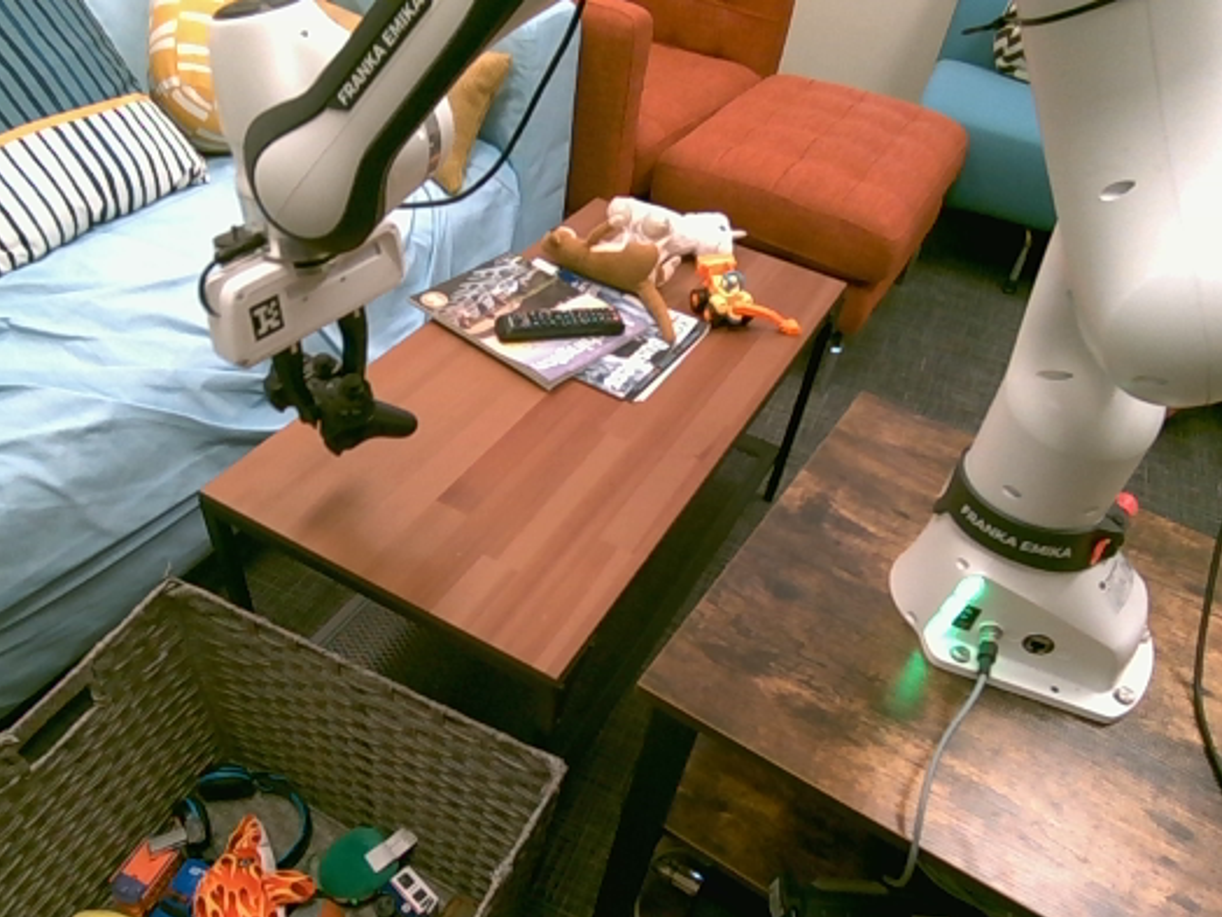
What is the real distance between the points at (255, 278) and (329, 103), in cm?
20.7
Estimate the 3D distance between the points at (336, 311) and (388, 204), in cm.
20.8
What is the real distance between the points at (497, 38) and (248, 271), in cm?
29.9
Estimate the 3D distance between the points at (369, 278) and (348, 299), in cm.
3.0
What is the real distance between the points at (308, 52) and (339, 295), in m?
0.210
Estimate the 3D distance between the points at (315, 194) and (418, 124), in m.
0.084
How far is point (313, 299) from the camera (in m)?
0.806
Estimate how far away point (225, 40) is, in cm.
65.6
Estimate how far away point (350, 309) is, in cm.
84.6
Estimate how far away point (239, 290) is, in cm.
74.1
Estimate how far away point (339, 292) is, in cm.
82.6
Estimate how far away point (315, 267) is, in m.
0.778
